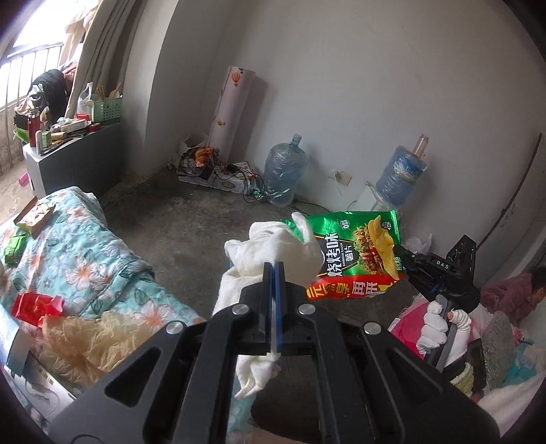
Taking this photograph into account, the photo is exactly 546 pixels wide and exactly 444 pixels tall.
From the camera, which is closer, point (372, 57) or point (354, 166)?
point (372, 57)

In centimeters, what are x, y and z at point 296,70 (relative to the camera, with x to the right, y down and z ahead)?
(15.0, -100.9, 117.8)

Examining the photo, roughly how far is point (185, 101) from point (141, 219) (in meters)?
0.857

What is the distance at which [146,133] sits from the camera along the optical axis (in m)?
1.012

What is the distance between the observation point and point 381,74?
3.462 ft

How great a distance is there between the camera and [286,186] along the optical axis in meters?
1.427

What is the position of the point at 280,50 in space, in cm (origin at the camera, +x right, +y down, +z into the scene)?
(4.0, -115.4, 111.2)

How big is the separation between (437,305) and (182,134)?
5.522 ft

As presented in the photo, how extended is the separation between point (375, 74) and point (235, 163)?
4.115 feet

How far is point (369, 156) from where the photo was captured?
1392 mm

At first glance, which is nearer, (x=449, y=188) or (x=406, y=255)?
(x=406, y=255)

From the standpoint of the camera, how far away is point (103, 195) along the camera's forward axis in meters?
0.947

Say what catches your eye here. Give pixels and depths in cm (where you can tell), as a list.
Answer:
- chip bag [355,256]: 30.7 cm
- red wrapper [34,307]
- green packet [15,249]
- bed [85,246]
- box [34,217]

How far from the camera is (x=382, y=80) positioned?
1.075 meters

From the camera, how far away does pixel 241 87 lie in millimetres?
1139

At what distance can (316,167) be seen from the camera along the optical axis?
1.530 meters

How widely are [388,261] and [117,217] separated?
46.71 inches

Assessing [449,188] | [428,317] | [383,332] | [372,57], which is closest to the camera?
[383,332]
